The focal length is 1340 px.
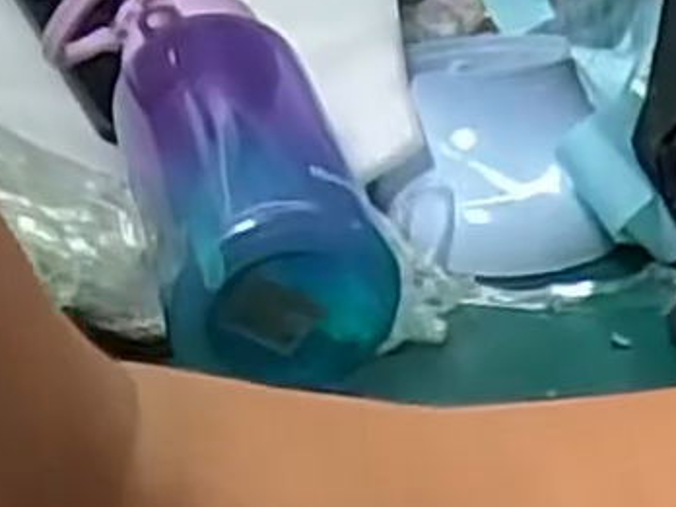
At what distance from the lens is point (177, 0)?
1.971ft

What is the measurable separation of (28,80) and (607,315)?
1.030 ft

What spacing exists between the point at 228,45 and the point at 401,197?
10.5cm

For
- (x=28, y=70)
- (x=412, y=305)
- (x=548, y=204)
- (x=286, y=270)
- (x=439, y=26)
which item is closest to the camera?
(x=286, y=270)

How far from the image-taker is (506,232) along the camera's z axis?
61.2 centimetres

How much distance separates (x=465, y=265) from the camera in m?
0.621

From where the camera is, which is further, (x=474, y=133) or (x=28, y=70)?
(x=28, y=70)

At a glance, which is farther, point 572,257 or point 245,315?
point 572,257

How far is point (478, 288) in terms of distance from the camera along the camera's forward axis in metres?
0.585

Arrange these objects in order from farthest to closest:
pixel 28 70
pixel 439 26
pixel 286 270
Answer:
pixel 439 26, pixel 28 70, pixel 286 270

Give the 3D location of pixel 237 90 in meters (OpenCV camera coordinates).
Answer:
(-0.045, -0.073, 0.602)

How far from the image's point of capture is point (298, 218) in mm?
473

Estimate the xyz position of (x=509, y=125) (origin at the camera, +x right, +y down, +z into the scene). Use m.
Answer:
(0.077, -0.057, 0.606)

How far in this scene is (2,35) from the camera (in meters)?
0.689

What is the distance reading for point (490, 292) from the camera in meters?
0.583

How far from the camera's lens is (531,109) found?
612 mm

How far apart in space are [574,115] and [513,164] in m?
0.040

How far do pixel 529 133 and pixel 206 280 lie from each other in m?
0.200

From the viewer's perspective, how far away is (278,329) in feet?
1.603

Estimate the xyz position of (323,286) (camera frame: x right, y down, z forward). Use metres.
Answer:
(-0.005, 0.012, 0.484)

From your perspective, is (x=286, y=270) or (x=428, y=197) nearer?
(x=286, y=270)

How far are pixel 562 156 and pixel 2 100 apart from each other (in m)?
0.276

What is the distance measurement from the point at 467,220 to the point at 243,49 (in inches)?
5.02
